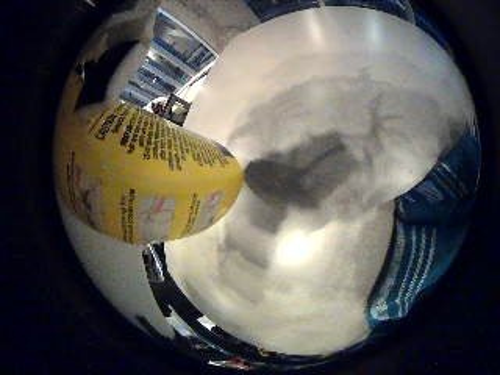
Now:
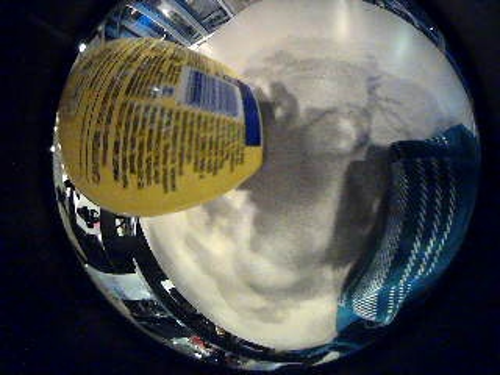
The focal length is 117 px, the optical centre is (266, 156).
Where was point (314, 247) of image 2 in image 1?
[332, 266]
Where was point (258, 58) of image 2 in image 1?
[250, 107]
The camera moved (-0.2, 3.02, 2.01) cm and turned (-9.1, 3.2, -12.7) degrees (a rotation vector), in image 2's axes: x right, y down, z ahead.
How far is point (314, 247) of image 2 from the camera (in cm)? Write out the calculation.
Same point in image 1: (332, 266)
Lens distortion: too large to triangulate
Depth by eye ≈ 6.4 cm
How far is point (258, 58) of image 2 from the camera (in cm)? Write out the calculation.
Same point in image 1: (250, 107)
Lens distortion: too large to triangulate
Depth by eye ≈ 12.4 cm
